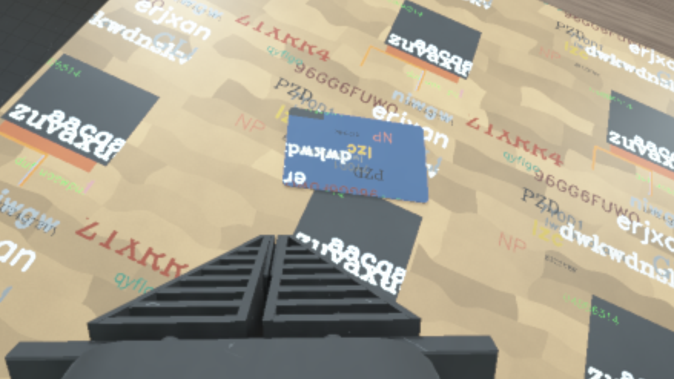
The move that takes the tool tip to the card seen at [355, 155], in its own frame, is 0.04 meters right, 0.00 meters up and 0.12 meters forward.
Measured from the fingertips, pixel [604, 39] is 0.35 meters away.
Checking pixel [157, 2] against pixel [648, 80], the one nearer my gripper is pixel [157, 2].
